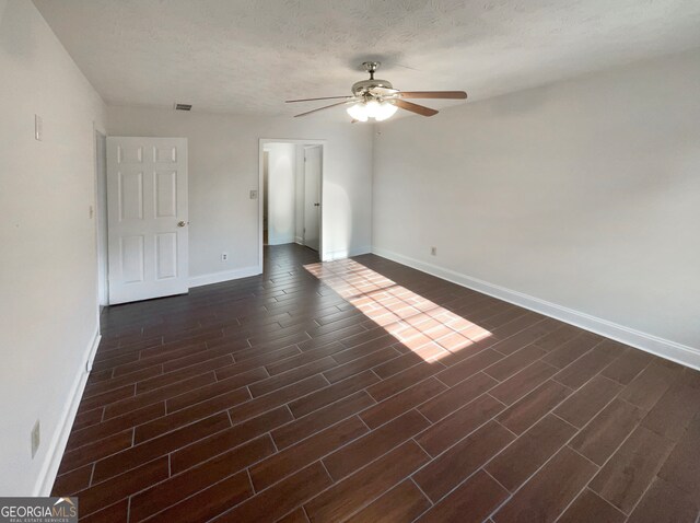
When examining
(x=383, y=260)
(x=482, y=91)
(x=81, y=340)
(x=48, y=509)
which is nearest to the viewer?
(x=48, y=509)

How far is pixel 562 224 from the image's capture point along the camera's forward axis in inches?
144

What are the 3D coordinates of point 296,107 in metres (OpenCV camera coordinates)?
(-0.68, -1.96, 4.50)

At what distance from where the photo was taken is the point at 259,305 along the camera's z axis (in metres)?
4.14

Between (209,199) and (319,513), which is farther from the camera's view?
(209,199)

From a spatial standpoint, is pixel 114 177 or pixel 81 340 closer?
pixel 81 340

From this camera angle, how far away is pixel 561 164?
3.58 meters

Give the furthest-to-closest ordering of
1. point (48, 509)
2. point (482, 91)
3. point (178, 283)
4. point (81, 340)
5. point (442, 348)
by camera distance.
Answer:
point (178, 283) > point (482, 91) > point (442, 348) > point (81, 340) > point (48, 509)

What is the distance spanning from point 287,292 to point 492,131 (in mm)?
3221

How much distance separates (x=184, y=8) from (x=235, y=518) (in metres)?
2.60

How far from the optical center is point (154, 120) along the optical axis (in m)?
4.32

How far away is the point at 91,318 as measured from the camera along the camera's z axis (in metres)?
2.99

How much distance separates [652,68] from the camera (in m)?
2.88

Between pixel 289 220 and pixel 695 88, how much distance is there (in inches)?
255

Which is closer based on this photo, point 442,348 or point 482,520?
point 482,520

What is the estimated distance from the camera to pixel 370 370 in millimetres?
2783

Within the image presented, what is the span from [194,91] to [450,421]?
379 centimetres

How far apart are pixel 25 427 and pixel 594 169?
4.40m

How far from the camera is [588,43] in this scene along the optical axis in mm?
2502

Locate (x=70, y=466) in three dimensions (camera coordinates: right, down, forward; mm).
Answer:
(-1442, 1058, 1821)

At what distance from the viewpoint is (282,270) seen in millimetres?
5633

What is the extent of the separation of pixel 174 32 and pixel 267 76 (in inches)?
39.8

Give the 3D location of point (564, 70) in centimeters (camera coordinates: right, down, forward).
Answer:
(190, -169, 313)
